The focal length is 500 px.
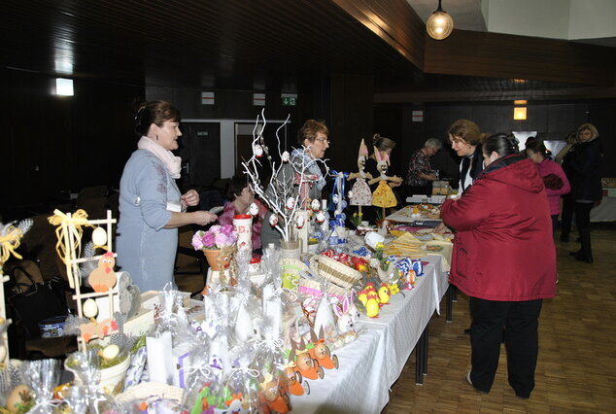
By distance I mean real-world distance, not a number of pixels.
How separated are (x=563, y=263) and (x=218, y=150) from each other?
654 centimetres

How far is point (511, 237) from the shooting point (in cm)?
265

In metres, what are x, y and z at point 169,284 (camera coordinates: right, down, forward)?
(-0.58, 0.32, 2.07)

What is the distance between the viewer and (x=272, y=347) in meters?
1.52

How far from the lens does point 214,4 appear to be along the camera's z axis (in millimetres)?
3799

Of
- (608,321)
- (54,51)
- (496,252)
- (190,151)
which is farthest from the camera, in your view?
(190,151)

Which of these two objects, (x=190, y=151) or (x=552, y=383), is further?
(x=190, y=151)

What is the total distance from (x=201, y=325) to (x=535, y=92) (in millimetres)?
10448

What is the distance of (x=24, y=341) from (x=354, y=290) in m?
2.21

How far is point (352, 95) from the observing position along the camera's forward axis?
7648mm

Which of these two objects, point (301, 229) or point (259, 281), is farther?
point (301, 229)

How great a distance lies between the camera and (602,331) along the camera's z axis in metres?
4.29

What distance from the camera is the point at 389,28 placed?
5355mm

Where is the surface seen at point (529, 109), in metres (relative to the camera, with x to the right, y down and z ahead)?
(5.24, -2.32, 11.79)

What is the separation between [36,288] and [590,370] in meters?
3.69

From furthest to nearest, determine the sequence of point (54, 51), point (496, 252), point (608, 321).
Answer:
point (54, 51)
point (608, 321)
point (496, 252)

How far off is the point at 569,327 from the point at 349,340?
11.0 ft

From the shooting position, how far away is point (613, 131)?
35.8ft

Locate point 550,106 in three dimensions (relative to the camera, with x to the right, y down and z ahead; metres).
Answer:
(5.63, -2.34, 11.55)

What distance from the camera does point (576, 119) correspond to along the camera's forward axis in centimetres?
1130

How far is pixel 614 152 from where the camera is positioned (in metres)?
10.9

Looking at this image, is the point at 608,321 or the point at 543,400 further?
the point at 608,321

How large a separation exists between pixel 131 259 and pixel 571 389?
9.40 ft
